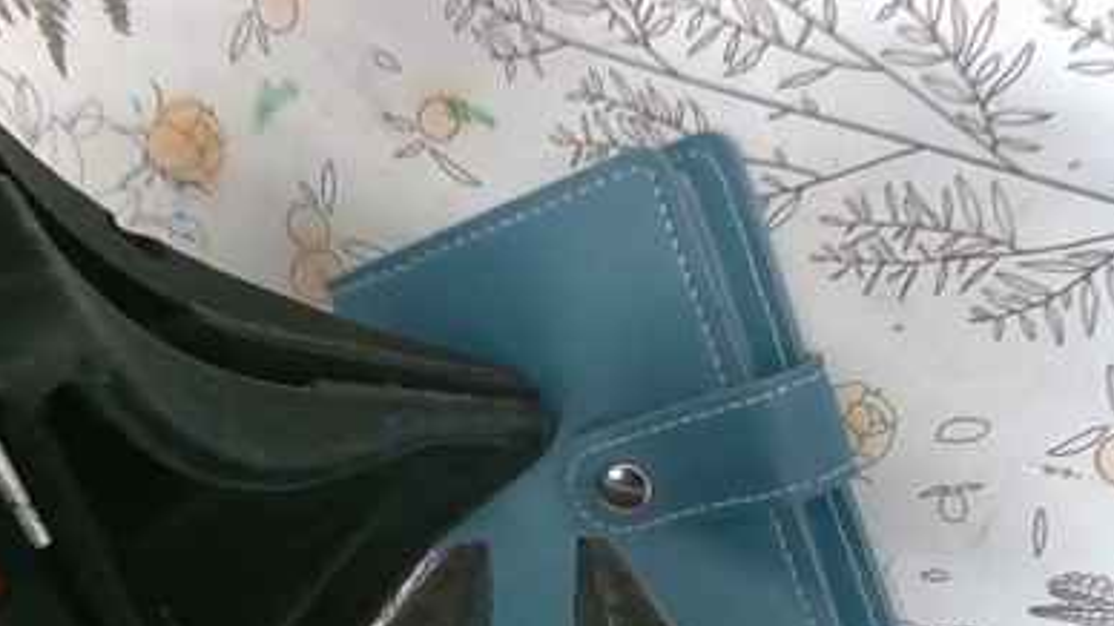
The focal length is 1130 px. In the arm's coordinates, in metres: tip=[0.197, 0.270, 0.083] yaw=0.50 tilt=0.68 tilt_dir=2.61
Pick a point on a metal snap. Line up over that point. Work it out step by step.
Metal snap: pixel (627, 489)
Where the gripper would land: (638, 464)
Error right in the image: about -0.002 m
Error up in the image: about -0.005 m
Image right, in the arm's axes = (cos(yaw), sin(yaw)) = (cos(0.50), sin(0.50)) = (0.878, 0.479)
Image up, in the arm's axes = (-sin(yaw), cos(yaw)) = (-0.479, 0.878)
Move = error right * image right + error up * image up = -0.002 * (0.878, 0.479) + (-0.005) * (-0.479, 0.878) = (0.001, -0.005) m
Target = tip + move = (0.197, 0.270) + (0.001, -0.005) = (0.198, 0.265) m
Length of the move = sqrt(0.001^2 + (-0.005)^2) = 0.005 m
Lined up to begin with (within 0.02 m)? 0.005 < 0.02, so yes
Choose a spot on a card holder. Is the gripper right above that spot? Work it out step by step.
Card holder: pixel (627, 282)
Where the gripper would land: (638, 464)
Error right in the image: about -0.004 m
Error up in the image: about 0.030 m
Image right, in the arm's axes = (cos(yaw), sin(yaw)) = (cos(0.50), sin(0.50)) = (0.878, 0.479)
Image up, in the arm's axes = (-sin(yaw), cos(yaw)) = (-0.479, 0.878)
Move = error right * image right + error up * image up = -0.004 * (0.878, 0.479) + 0.030 * (-0.479, 0.878) = (-0.018, 0.024) m
Target = tip + move = (0.197, 0.270) + (-0.018, 0.024) = (0.179, 0.294) m
Length of the move = sqrt((-0.018)^2 + 0.024^2) = 0.030 m
Lined up (within 0.02 m)? 0.030 >= 0.02, so no
